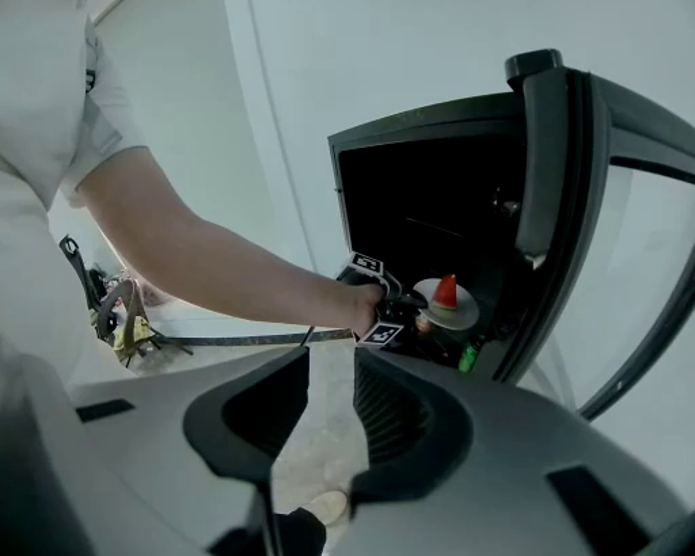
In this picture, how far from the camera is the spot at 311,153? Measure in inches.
26.6
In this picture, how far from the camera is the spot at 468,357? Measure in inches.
18.1
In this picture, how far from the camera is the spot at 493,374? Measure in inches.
6.5
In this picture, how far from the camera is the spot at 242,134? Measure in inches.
29.2
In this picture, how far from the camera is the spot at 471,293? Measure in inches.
18.5
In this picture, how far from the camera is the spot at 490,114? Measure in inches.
4.0
